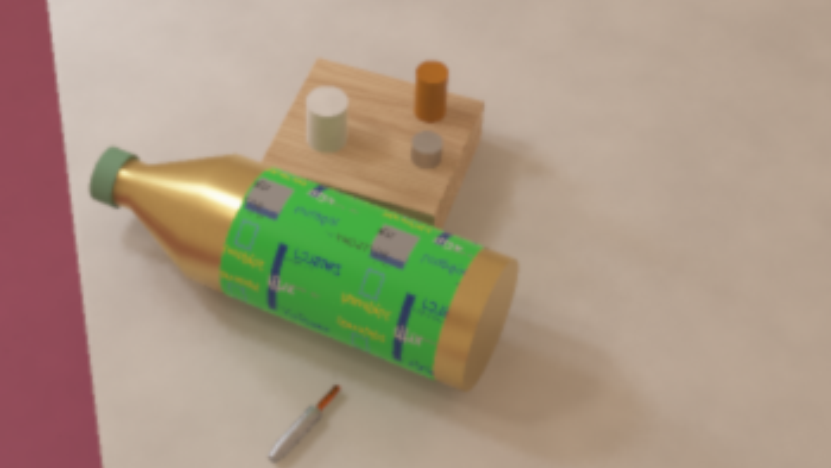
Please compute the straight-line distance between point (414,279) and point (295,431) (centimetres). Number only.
9.3
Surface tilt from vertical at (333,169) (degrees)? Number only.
90
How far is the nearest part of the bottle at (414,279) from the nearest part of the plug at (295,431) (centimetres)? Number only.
2.0
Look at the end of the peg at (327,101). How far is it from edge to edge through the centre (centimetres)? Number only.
2.2
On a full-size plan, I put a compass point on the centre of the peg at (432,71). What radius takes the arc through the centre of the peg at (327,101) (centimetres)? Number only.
5.9
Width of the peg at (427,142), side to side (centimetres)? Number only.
1.6
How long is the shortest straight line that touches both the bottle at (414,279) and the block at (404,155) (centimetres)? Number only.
1.1
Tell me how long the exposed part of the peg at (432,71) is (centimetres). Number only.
3.0
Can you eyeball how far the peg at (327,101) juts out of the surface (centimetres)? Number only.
2.8
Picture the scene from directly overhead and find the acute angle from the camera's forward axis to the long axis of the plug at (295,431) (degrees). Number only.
32
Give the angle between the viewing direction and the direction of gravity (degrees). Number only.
40
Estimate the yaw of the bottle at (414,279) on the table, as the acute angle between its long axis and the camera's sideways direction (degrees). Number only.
24
